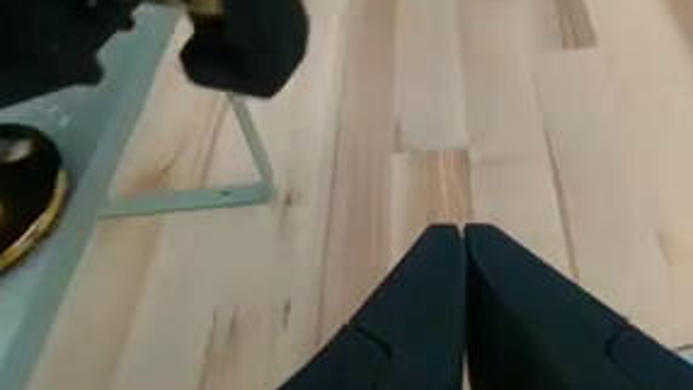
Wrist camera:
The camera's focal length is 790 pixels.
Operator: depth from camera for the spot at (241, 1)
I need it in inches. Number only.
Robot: 7.6
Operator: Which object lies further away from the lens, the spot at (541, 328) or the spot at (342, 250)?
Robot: spot at (342, 250)
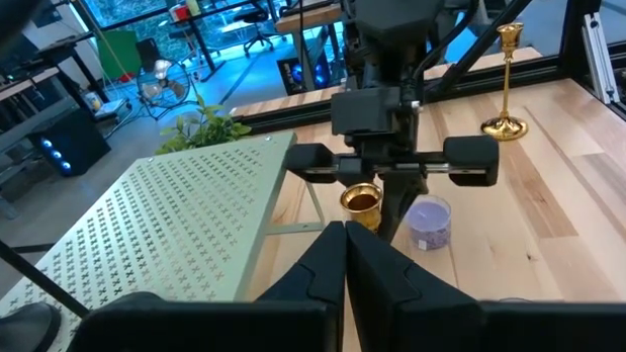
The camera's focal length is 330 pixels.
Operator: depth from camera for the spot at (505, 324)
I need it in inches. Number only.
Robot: 1.4
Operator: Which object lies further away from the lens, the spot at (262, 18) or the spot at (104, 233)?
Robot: spot at (262, 18)
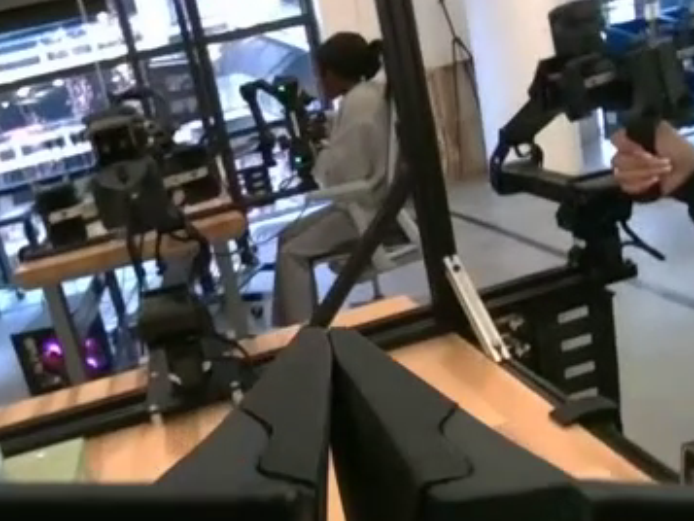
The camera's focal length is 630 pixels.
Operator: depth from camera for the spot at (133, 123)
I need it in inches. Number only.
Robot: 25.4
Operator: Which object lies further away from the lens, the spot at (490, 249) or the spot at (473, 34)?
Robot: spot at (473, 34)
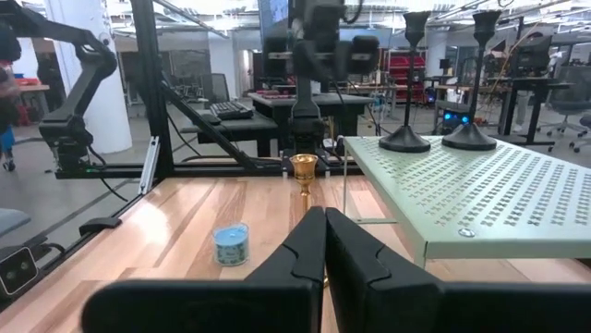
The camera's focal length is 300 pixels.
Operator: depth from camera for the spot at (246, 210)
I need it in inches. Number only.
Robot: 22.6
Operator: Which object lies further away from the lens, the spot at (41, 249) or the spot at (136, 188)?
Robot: spot at (136, 188)
